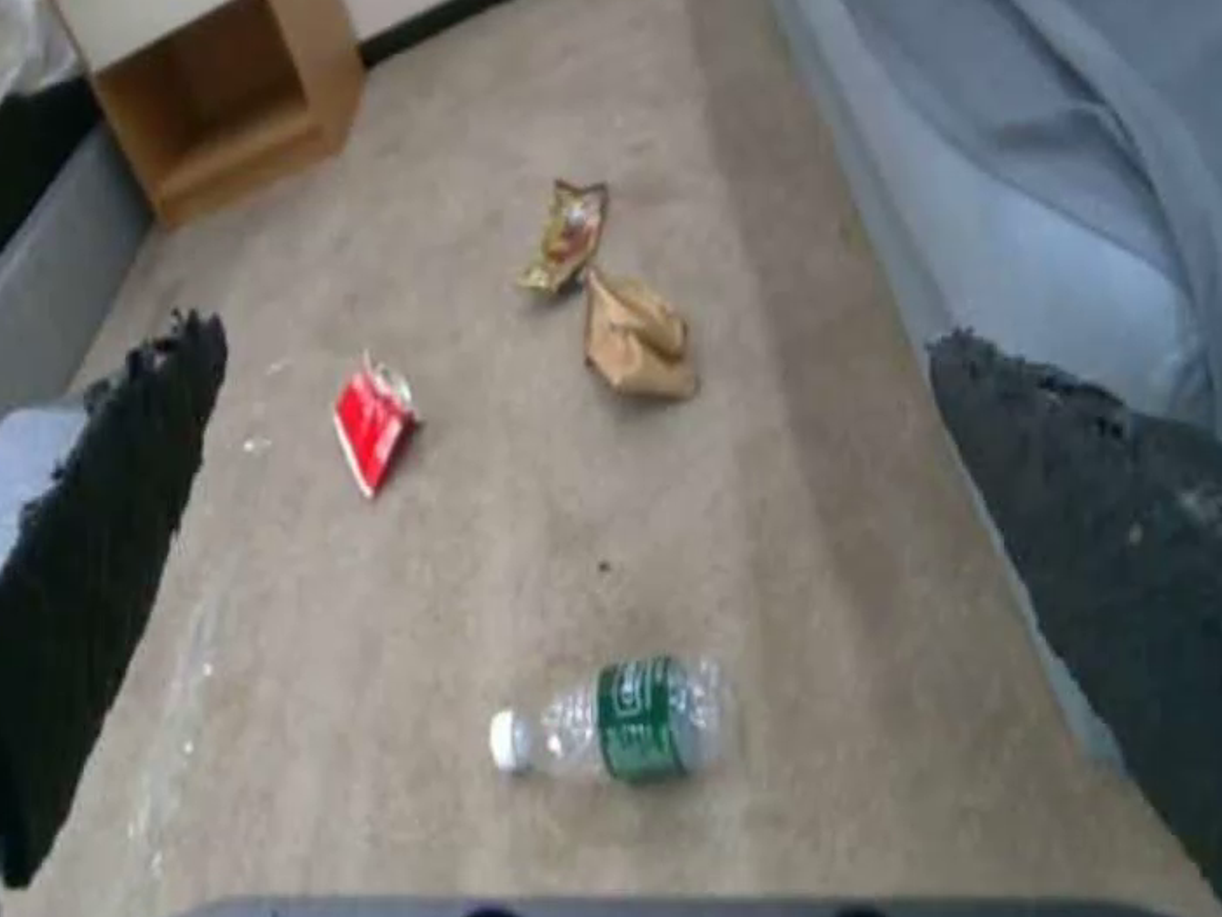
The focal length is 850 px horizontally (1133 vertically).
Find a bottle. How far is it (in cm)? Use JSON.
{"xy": [651, 719], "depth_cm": 59.3}
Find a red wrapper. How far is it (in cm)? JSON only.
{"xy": [377, 419], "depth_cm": 98.8}
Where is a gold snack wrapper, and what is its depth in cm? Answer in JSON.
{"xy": [633, 332], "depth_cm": 87.4}
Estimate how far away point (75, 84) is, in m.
1.69
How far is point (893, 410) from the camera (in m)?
0.76
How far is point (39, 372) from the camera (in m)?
1.39
